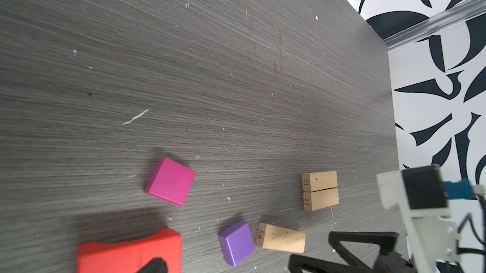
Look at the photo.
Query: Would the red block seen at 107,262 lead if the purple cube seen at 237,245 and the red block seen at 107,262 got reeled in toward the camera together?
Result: yes
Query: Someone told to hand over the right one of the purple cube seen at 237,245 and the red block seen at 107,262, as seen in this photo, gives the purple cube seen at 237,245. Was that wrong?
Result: no
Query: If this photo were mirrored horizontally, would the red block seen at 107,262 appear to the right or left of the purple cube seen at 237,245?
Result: right
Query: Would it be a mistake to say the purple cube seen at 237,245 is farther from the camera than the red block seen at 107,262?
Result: no
